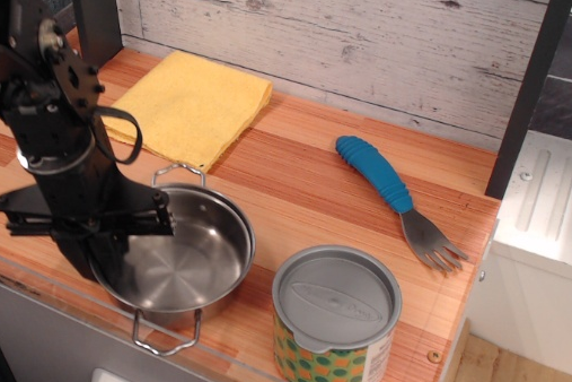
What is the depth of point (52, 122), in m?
0.33
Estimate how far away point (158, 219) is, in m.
0.40
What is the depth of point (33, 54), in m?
0.29
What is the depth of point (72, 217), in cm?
38.5
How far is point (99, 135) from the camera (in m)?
0.39
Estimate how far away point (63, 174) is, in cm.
35.0
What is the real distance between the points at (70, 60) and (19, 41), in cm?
4.5
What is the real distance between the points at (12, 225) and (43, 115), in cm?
10.6
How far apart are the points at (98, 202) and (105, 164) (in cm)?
2.6
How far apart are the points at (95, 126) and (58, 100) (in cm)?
5.3
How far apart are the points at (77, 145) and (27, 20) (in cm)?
8.1
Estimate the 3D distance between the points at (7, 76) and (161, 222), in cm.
13.2
